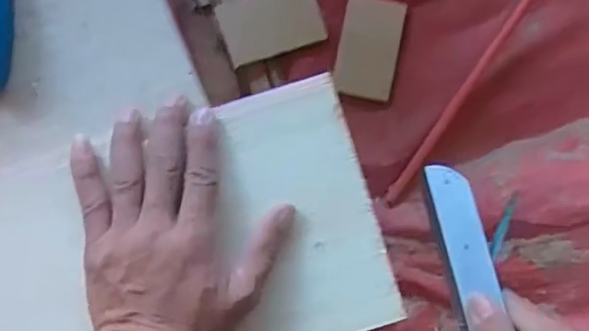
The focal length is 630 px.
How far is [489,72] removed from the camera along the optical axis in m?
1.161

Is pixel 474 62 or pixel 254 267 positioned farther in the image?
pixel 474 62

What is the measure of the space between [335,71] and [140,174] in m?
0.808

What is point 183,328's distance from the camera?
42.4cm

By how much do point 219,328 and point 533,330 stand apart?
8.94 inches

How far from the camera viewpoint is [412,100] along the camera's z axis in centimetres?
120.5

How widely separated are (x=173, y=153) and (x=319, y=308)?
15.3 cm

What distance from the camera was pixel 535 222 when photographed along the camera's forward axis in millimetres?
1207

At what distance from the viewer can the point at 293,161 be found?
45.7 centimetres

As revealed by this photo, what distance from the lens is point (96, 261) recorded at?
17.18 inches

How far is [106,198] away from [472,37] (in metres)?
0.895

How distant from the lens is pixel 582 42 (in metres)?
1.176

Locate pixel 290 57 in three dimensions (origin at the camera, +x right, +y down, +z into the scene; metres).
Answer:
(-0.006, -0.204, 1.223)

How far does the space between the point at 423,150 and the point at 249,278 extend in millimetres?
816

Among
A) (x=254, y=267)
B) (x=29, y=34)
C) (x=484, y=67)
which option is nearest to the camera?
(x=254, y=267)

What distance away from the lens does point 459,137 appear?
1184 millimetres

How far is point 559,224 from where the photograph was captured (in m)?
1.204

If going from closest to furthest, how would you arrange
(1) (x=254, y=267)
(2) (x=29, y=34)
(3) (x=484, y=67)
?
(1) (x=254, y=267), (2) (x=29, y=34), (3) (x=484, y=67)

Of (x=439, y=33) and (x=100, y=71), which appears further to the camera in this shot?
(x=439, y=33)

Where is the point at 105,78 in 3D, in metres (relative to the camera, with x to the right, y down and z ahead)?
(-0.137, -0.063, 0.481)

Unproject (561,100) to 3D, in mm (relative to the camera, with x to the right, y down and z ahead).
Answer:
(512, -125, 1184)

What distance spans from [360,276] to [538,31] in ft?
2.778

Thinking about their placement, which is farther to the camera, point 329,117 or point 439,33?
point 439,33
